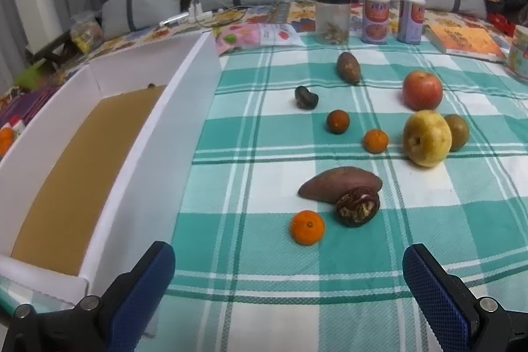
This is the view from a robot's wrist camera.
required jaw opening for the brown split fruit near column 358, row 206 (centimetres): 4.4
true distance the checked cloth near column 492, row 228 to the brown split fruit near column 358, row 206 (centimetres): 17.1
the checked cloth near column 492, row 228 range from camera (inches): 9.7
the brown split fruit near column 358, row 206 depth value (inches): 9.9
